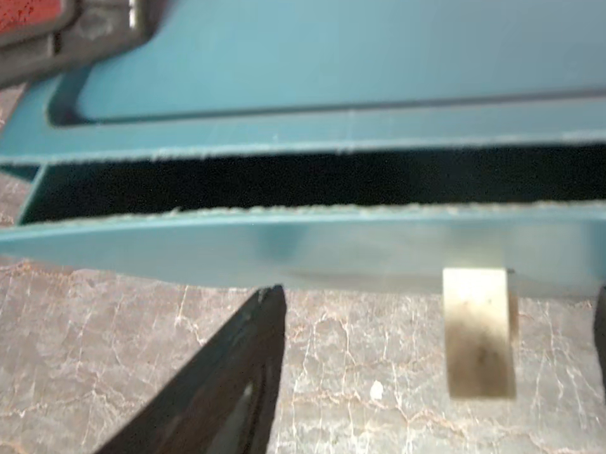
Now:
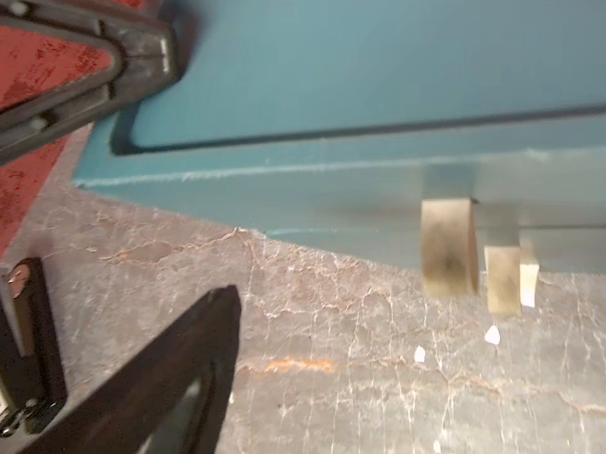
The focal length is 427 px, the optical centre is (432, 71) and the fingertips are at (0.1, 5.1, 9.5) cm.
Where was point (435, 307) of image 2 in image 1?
[397, 337]
